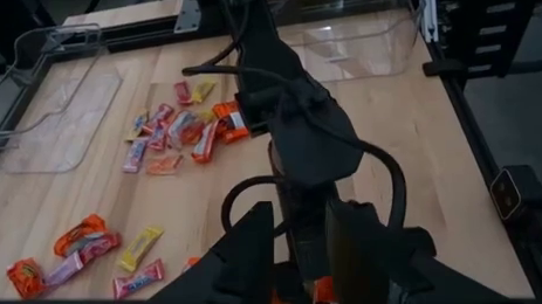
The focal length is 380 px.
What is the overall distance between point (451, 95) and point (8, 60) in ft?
8.871

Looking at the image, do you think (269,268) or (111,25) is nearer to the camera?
(269,268)

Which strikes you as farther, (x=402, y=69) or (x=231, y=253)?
(x=402, y=69)

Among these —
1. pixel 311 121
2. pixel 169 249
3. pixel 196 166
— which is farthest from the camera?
pixel 196 166

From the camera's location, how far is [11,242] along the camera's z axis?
50.3 centimetres

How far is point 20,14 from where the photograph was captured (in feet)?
7.102

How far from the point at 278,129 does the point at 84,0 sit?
314.2cm

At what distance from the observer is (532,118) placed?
148.6 centimetres

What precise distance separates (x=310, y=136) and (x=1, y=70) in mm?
2817

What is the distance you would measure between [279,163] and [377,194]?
8.85 inches

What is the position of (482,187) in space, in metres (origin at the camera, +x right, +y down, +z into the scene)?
(0.245, 0.041, 0.442)

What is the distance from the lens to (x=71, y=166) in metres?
0.573

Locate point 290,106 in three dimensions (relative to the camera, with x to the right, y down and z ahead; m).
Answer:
(0.014, -0.033, 0.277)

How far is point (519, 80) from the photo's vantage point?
1624 mm

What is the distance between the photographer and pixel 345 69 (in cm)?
61.1

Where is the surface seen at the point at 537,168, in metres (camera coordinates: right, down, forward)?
(0.937, 0.060, 1.346)

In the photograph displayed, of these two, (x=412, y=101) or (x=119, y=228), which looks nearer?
(x=119, y=228)

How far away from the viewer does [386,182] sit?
46.7 cm

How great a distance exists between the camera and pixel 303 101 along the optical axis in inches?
10.95

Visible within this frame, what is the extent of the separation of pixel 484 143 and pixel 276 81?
0.301 m

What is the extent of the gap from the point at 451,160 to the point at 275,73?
0.265 m

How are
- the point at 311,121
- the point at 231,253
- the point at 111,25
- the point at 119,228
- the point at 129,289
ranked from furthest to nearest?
the point at 111,25 → the point at 119,228 → the point at 129,289 → the point at 311,121 → the point at 231,253

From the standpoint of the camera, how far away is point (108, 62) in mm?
740
